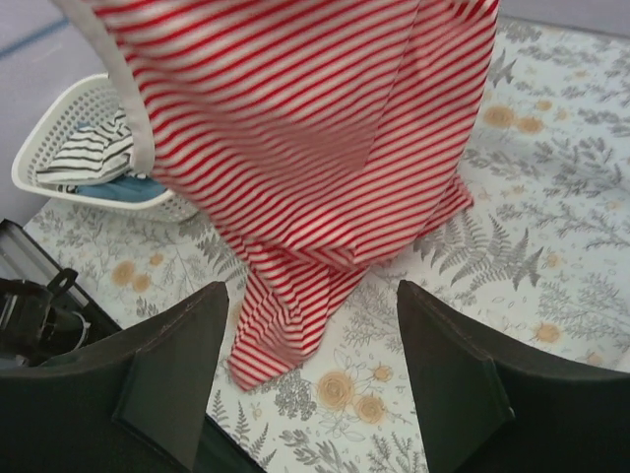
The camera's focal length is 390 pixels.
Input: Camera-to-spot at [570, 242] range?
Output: Approximately 0.425 meters.
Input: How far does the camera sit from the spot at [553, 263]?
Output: Approximately 0.420 meters.
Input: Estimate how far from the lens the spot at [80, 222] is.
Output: Approximately 0.644 meters.
